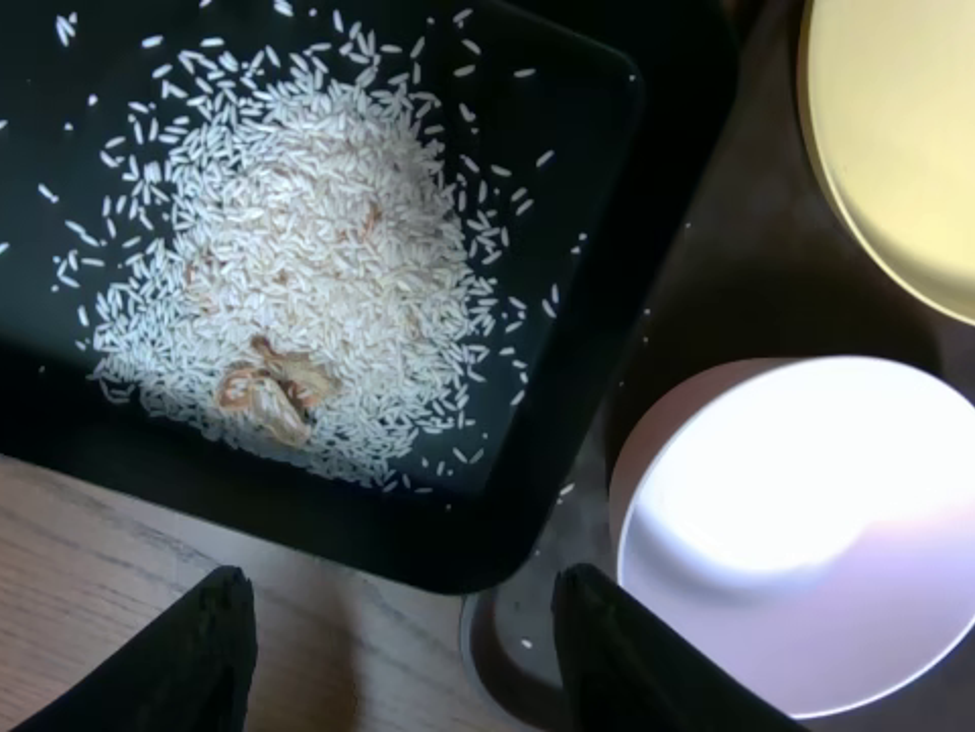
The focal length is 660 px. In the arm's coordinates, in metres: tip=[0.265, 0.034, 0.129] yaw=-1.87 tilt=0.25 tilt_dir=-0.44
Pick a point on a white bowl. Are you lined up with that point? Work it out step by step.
White bowl: pixel (811, 478)
Going straight down, the gripper lands at: (383, 382)
Error right in the image ≈ 0.158 m
Error up in the image ≈ -0.037 m
Image right, in the arm's axes = (cos(yaw), sin(yaw)) = (cos(-1.87), sin(-1.87)) = (-0.295, -0.956)
Image up, in the arm's axes = (-sin(yaw), cos(yaw)) = (0.956, -0.295)
Move = error right × image right + error up × image up = 0.158 × (-0.295, -0.956) + (-0.037) × (0.956, -0.295) = (-0.082, -0.140) m
Target = tip + move = (0.265, 0.034) + (-0.082, -0.140) = (0.183, -0.106) m
Length of the move = √((-0.082)² + (-0.140)²) = 0.162 m
Lined up (within 0.02 m)? 0.162 ≥ 0.02, so no
